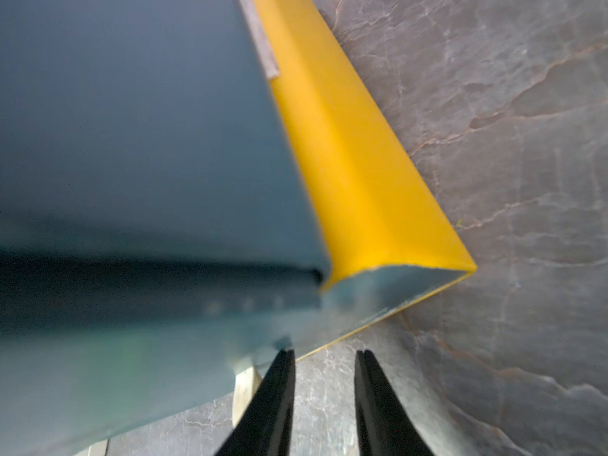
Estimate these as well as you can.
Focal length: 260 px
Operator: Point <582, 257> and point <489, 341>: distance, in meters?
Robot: That's roughly 0.035 meters.
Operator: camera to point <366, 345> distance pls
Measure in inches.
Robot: I'd say 4.4 inches.
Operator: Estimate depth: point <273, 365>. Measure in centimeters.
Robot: Maybe 8.5 centimeters.
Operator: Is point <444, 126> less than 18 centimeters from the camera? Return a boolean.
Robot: true
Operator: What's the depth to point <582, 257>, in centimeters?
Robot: Depth: 6.7 centimeters.
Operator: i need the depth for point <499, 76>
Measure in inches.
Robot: Its depth is about 3.4 inches.
